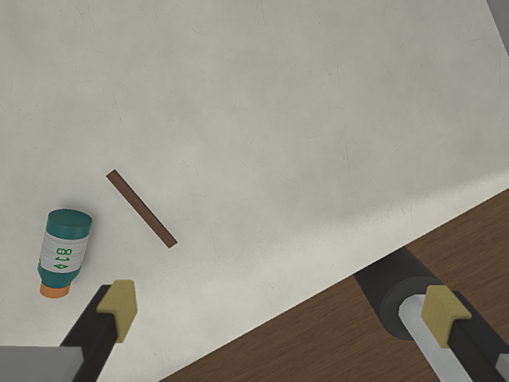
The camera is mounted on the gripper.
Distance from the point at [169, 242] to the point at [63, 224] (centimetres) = 11.2
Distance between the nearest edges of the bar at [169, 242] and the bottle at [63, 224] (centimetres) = 4.3
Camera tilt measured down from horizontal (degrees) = 74
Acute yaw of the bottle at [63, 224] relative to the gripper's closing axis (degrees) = 72
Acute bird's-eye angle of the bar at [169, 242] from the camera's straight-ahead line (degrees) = 32
